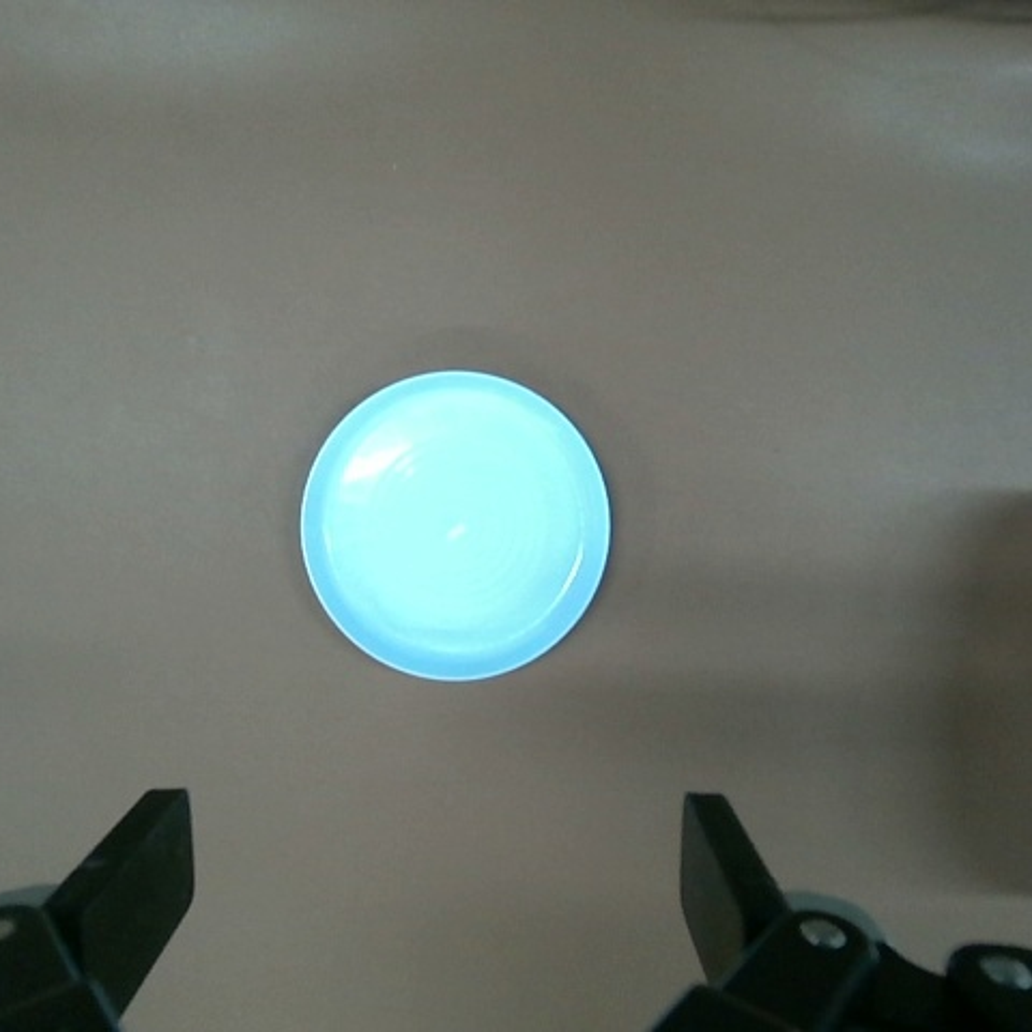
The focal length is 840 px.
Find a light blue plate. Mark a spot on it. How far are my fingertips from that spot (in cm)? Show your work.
Where the fingertips would meet: at (436, 840), depth ≈ 16.4 cm
Light blue plate: at (454, 517), depth ≈ 51.4 cm
Forward = object depth − fingertip depth = 51.4 − 16.4 = 35.0 cm
Right of the fingertips ≈ -1.0 cm
Down from the fingertips ≈ -6.7 cm
Distance = √(forward² + right² + down²) = √(35.0² + (-1.0)² + (-6.7)²) = 35.6 cm
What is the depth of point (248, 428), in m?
0.52
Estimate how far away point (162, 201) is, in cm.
51.2
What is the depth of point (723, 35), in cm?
51.2
